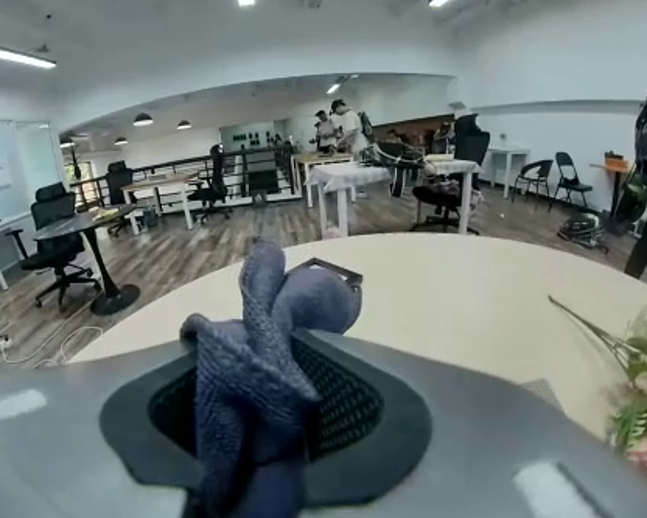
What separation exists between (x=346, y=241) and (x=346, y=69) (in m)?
4.08

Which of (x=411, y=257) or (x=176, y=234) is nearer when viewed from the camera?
(x=411, y=257)

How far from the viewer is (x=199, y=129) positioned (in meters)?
4.39

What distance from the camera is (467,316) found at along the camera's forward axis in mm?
333

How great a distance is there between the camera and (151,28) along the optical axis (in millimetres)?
1952

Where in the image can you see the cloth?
(251, 420)

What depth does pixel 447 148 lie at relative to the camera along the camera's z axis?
3.73 metres

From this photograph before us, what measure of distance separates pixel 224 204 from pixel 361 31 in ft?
13.06

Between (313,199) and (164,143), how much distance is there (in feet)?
13.30

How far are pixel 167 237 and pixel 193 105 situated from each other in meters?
3.65

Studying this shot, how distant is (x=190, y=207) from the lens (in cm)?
364.4

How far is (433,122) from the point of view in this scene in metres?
4.89

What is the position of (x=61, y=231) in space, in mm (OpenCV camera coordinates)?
(-1561, -89, 866)

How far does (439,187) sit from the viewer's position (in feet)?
7.10

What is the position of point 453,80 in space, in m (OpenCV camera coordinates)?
(2.851, -3.382, 3.794)

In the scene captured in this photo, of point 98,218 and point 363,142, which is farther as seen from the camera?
point 363,142

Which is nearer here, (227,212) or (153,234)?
(153,234)

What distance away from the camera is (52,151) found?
7.148ft
